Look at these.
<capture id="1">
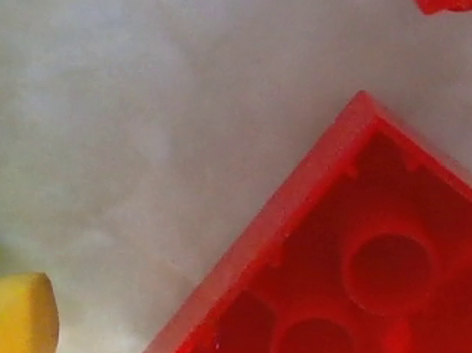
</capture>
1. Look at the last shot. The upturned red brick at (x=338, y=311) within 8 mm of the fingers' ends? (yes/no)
no
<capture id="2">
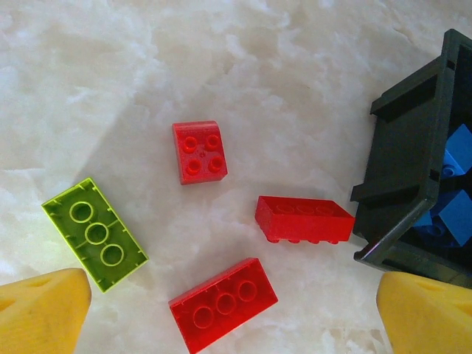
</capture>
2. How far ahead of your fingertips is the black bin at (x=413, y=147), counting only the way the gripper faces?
It's 132 mm.
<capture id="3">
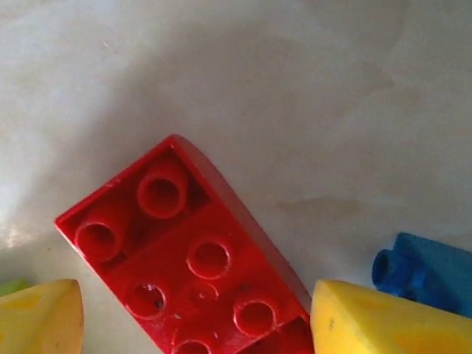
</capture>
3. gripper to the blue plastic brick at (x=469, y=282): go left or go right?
Hmm, right.
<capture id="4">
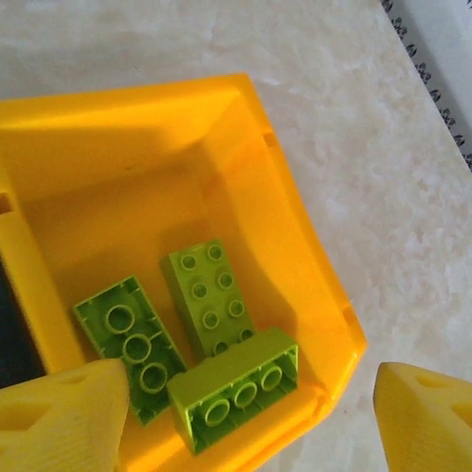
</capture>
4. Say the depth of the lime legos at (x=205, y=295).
Maybe 202 mm.
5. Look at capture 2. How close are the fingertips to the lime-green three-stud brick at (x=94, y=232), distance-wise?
I estimate 119 mm.
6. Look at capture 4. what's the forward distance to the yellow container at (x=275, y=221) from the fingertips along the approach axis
The yellow container at (x=275, y=221): 102 mm.
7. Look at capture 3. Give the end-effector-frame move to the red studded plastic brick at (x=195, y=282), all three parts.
1 mm left, 3 mm up and 2 mm forward, relative to the hand.
